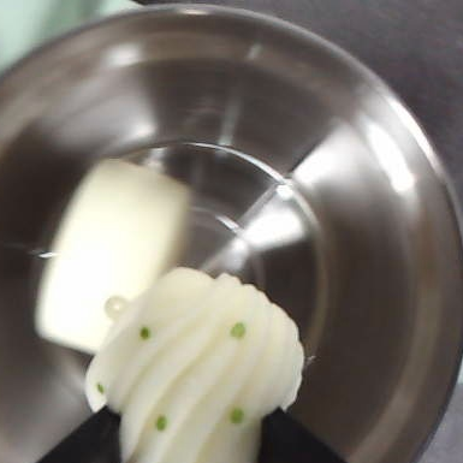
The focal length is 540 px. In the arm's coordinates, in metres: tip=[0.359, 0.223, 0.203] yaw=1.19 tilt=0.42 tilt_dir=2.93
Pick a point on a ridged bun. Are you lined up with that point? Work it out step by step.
Ridged bun: pixel (195, 410)
Where the gripper would land: (190, 417)
Error right in the image ≈ 0.002 m
Error up in the image ≈ 0.005 m
Image right, in the arm's axes = (cos(yaw), sin(yaw)) = (cos(1.19), sin(1.19)) = (0.372, 0.928)
Image up, in the arm's axes = (-sin(yaw), cos(yaw)) = (-0.928, 0.372)
Move = error right × image right + error up × image up = 0.002 × (0.372, 0.928) + 0.005 × (-0.928, 0.372) = (-0.004, 0.004) m
Goal = tip + move = (0.359, 0.223) + (-0.004, 0.004) = (0.355, 0.227) m
Length of the move = √((-0.004)² + 0.004²) = 0.006 m
Lined up (within 0.02 m)? 0.006 < 0.02, so yes
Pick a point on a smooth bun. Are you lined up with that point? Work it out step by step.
Smooth bun: pixel (111, 253)
Where the gripper would land: (190, 417)
Error right in the image ≈ -0.026 m
Error up in the image ≈ 0.041 m
Image right, in the arm's axes = (cos(yaw), sin(yaw)) = (cos(1.19), sin(1.19)) = (0.372, 0.928)
Image up, in the arm's axes = (-sin(yaw), cos(yaw)) = (-0.928, 0.372)
Move = error right × image right + error up × image up = -0.026 × (0.372, 0.928) + 0.041 × (-0.928, 0.372) = (-0.048, -0.009) m
Goal = tip + move = (0.359, 0.223) + (-0.048, -0.009) = (0.311, 0.214) m
Length of the move = √((-0.048)² + (-0.009)²) = 0.049 m
Lined up (within 0.02 m)? 0.049 ≥ 0.02, so no
